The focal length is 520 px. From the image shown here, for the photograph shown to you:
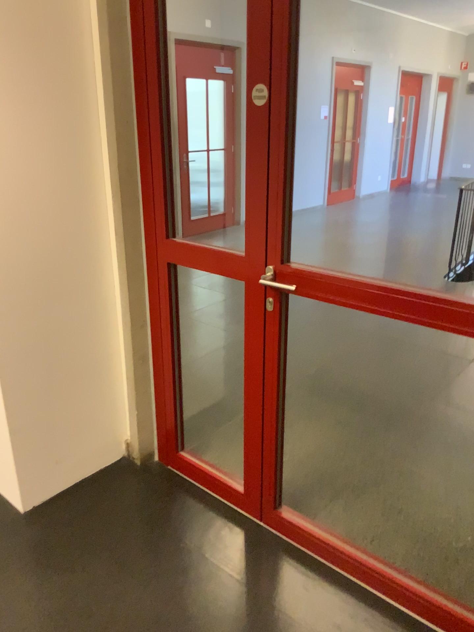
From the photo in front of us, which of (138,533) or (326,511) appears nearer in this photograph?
(138,533)

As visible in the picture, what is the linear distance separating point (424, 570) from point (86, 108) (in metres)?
2.12

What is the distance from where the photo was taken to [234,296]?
9.51ft

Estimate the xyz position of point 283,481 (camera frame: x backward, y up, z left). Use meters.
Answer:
(-2.35, -0.78, -0.22)

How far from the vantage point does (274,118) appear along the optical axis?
1.56 metres

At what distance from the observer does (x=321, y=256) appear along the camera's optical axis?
4.68m

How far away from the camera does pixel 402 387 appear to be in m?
3.19

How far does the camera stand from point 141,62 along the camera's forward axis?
1892mm

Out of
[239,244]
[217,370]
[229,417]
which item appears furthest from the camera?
[217,370]

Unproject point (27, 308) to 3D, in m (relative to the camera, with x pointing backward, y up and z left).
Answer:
(-1.95, 0.00, 0.78)

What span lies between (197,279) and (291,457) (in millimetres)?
1007

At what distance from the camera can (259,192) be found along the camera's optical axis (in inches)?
65.5

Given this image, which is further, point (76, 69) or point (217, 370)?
point (217, 370)

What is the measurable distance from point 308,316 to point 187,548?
262cm

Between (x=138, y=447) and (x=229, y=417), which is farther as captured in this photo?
(x=229, y=417)

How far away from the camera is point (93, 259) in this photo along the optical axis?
2.16 m

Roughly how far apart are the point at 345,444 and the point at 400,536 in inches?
24.3

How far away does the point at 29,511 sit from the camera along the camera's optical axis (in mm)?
2154

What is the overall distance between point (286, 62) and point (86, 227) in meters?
1.03

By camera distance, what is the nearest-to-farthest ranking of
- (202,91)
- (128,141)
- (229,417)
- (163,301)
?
(128,141), (163,301), (202,91), (229,417)

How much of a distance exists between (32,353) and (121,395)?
0.50 meters

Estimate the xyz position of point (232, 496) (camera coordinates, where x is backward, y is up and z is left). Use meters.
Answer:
(-2.17, -0.78, 0.02)

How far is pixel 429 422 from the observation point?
2.83m
